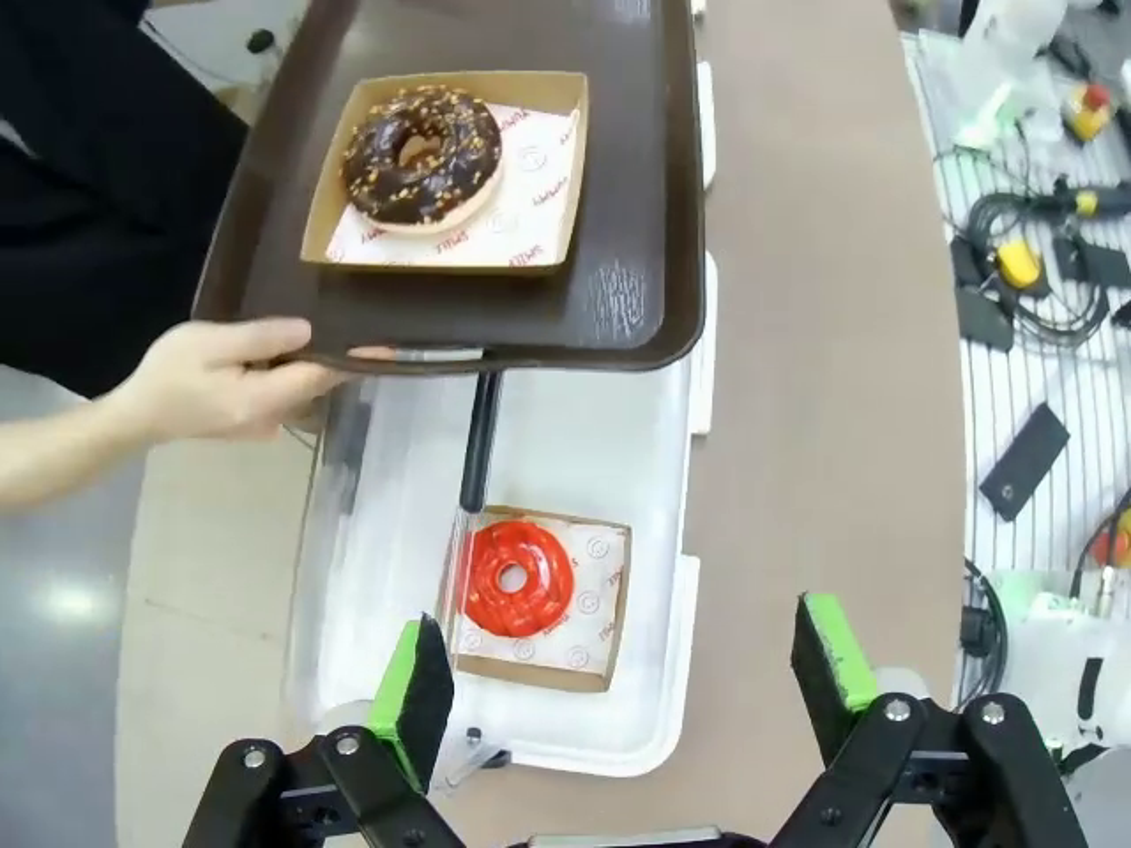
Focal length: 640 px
**Question:** Pretend the robot grabs the brown tray seen at 622,304 and brings it to the chocolate donut seen at 407,189. Does the gripper carry it left or right in the frame?
**Answer:** Left.

**Question:** Benchmarked against the chocolate donut seen at 407,189, is the red donut seen at 520,613 farther or closer from the viewer's standpoint?
**Answer:** Farther.

**Question:** Hey, the place where the brown tray seen at 622,304 is: how would the red donut seen at 520,613 have to move to get there, in the camera's left/right, up/down and forward/back? (in centimeters)
**Answer:** Right 6.4 cm; up 20.5 cm; back 14.3 cm.

**Question:** Is the red donut seen at 520,613 too broad to fit between fingers with a 5 cm opening? Return a boolean.
**Answer:** True

**Question:** From where the camera sits, is the brown tray seen at 622,304 farther or closer than the smooth white tray seen at 591,446?
**Answer:** Closer.

**Question:** In camera terms, the target is the cardboard box seen at 552,92: what left/right, up/down and forward/back move should the brown tray seen at 622,304 make to get there? (in centimeters)
**Answer:** Left 3.8 cm; up 12.8 cm; forward 0.2 cm.

